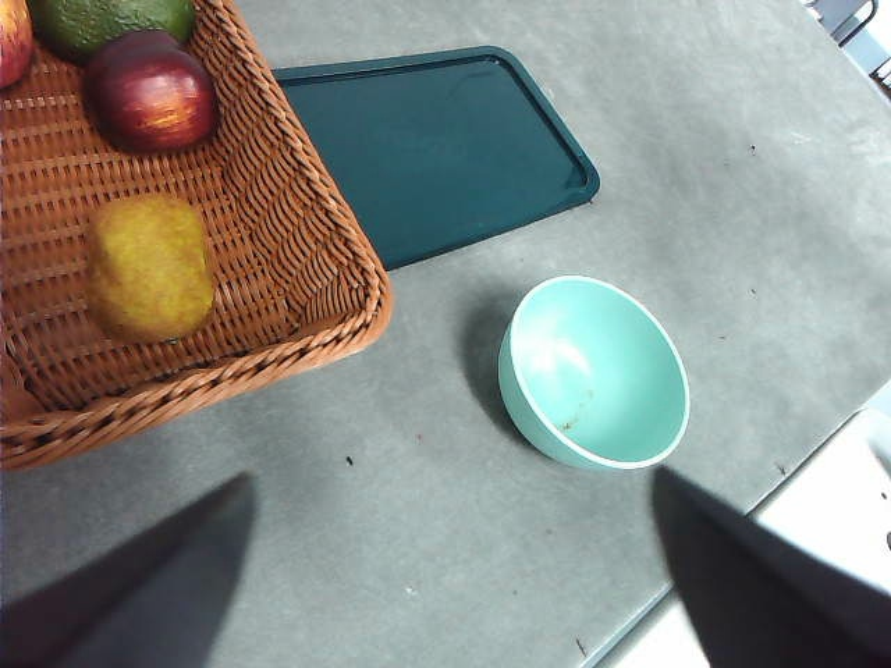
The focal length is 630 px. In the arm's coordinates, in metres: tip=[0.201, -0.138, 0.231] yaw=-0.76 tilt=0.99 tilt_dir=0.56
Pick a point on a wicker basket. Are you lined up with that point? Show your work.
Wicker basket: at (300, 235)
Spot straight below the gripper: (298, 641)
Offset right in the image: about -0.032 m
Offset up in the image: about 0.190 m
Image right, in the arm's axes = (cos(yaw), sin(yaw)) = (cos(-0.76), sin(-0.76)) = (0.725, -0.689)
Image up, in the arm's axes = (-sin(yaw), cos(yaw)) = (0.689, 0.725)
Move = offset right * image right + offset up * image up = -0.032 * (0.725, -0.689) + 0.190 * (0.689, 0.725) = (0.108, 0.160) m
Goal = tip + move = (0.201, -0.138) + (0.108, 0.160) = (0.309, 0.022) m
Distance to move = sqrt(0.108^2 + 0.160^2) = 0.193 m
Lined up (within 0.02 m)? 0.193 >= 0.02, so no
